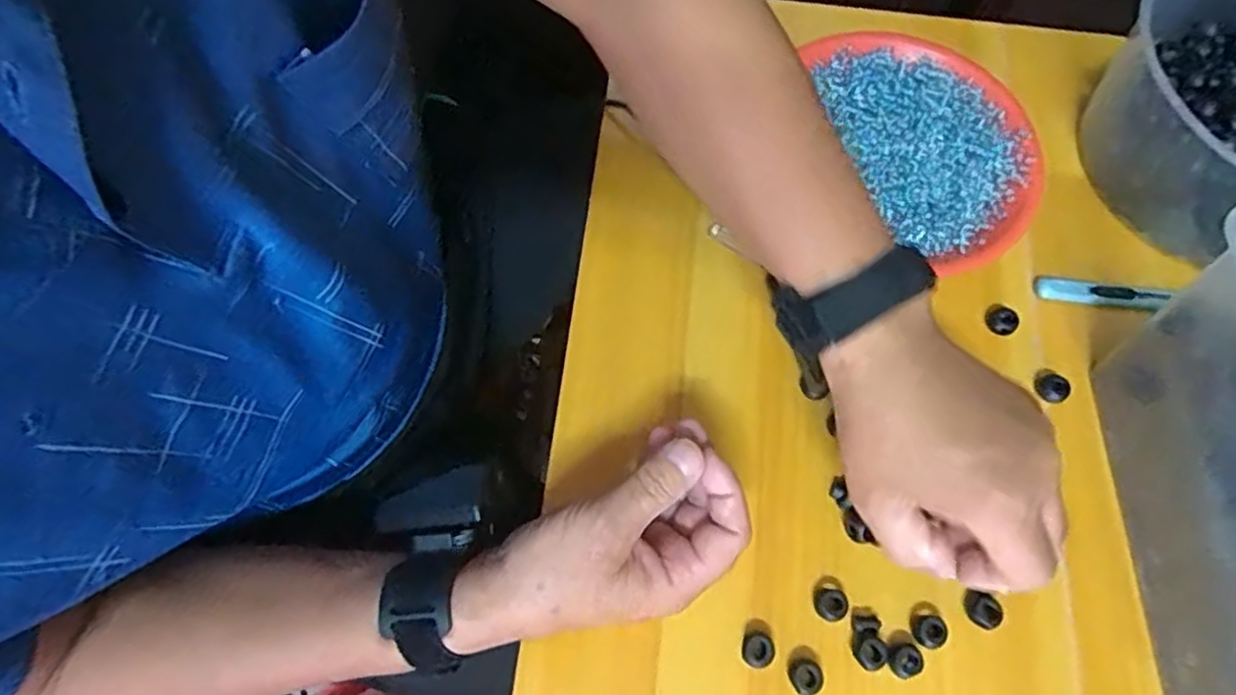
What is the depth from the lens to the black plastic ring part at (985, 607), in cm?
37.9
